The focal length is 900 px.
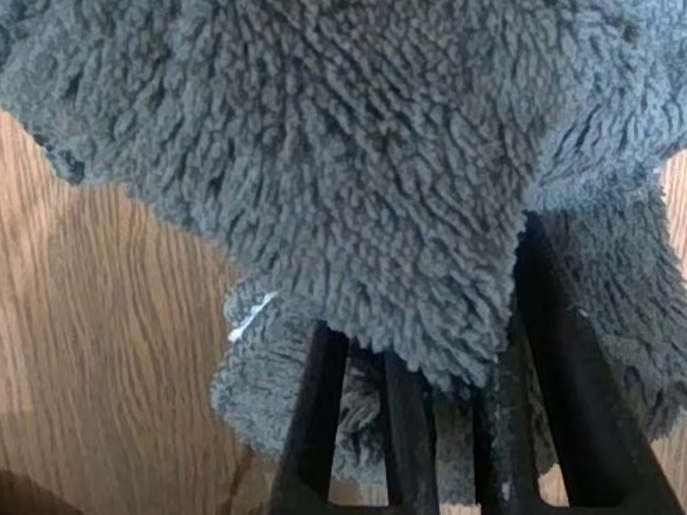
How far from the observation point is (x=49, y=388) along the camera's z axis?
522mm

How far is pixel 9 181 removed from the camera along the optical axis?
472mm

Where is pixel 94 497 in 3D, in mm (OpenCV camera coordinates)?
(-154, 146, 554)

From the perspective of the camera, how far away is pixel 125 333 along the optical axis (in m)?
0.507

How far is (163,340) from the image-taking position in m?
0.508

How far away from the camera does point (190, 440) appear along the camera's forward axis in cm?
53.4

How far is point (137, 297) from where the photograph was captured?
49.7cm

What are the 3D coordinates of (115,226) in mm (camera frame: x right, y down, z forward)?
(-122, -18, 480)

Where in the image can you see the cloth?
(377, 72)

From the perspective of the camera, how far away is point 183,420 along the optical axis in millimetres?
529

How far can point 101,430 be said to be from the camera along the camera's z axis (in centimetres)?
53.3
